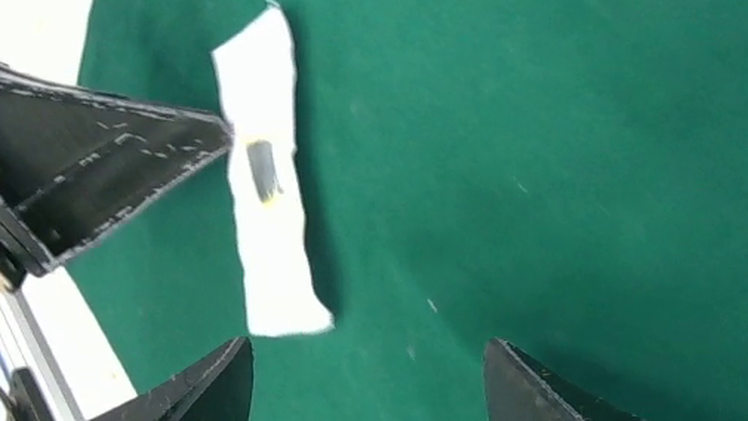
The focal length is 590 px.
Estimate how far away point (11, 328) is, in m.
0.479
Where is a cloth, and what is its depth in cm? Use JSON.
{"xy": [566, 126], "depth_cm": 14.2}
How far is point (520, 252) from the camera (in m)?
0.156
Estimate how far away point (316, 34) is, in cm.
19.4
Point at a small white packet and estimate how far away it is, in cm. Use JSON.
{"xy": [254, 63], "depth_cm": 21.5}
